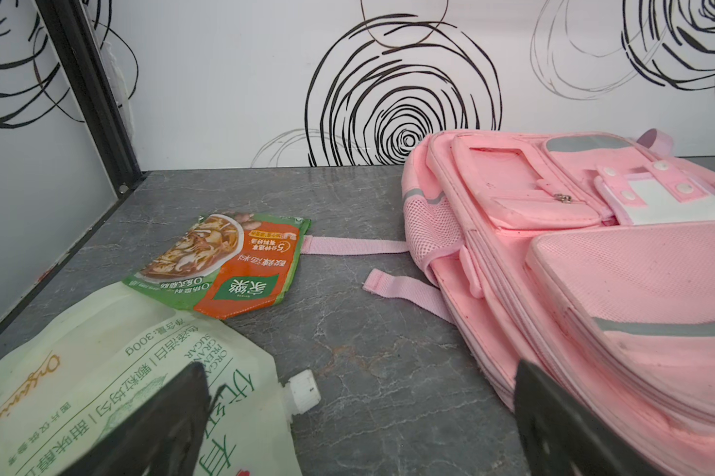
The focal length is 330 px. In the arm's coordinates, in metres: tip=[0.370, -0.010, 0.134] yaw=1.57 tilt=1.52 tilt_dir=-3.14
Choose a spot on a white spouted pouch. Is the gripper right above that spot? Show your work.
White spouted pouch: at (110, 378)
Where the gripper would land: below the picture
Offset right in the picture ≈ -0.155 m
Offset up in the picture ≈ 0.069 m
Picture right, in the arm's axes = (cos(yaw), sin(yaw)) = (cos(1.57), sin(1.57)) = (0.001, 1.000)
Picture up, in the arm's axes = (-sin(yaw), cos(yaw)) = (-1.000, 0.001)
Move = offset right * picture right + offset up * picture up = -0.155 * (0.001, 1.000) + 0.069 * (-1.000, 0.001) = (-0.069, -0.155) m
Target = tip + move = (0.370, -0.010) + (-0.069, -0.155) = (0.301, -0.165) m
Length of the move = sqrt((-0.069)^2 + (-0.155)^2) = 0.170 m
Lined up (within 0.02 m)? 0.170 >= 0.02, so no
